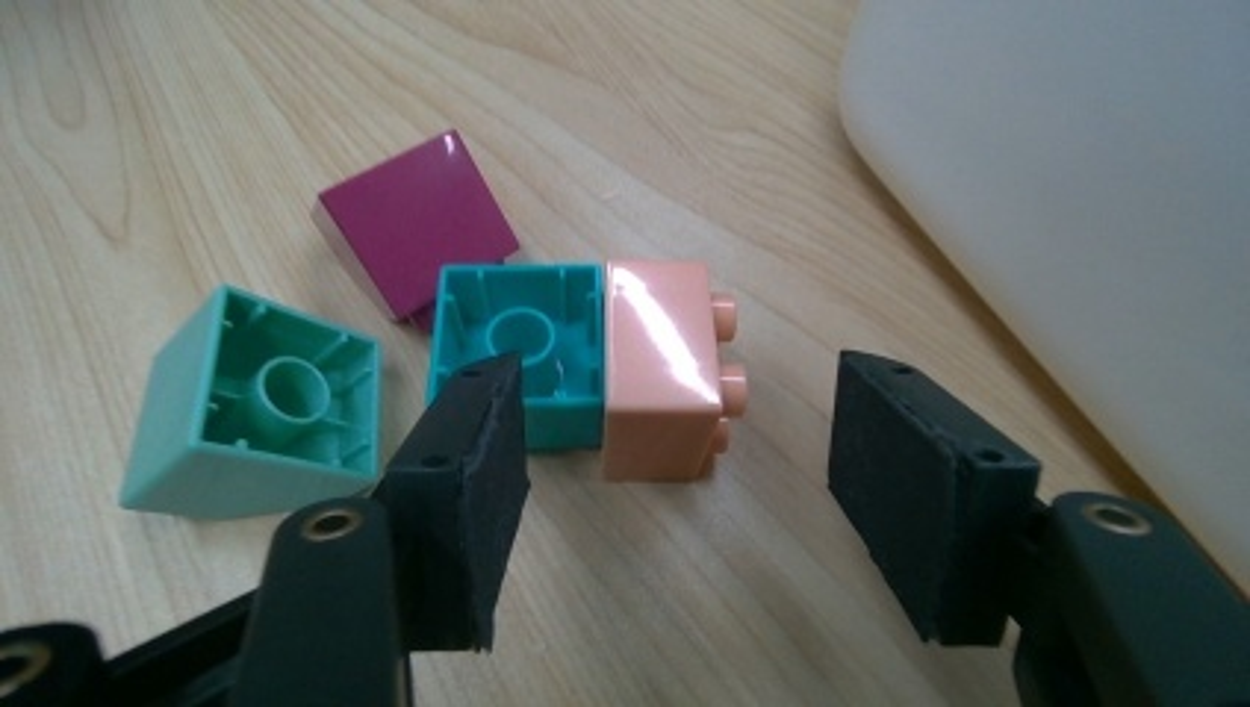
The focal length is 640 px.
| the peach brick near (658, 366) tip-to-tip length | 4.2cm |
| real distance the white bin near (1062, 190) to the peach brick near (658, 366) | 8.2cm |
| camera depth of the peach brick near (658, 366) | 10.7cm |
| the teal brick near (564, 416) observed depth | 11.4cm |
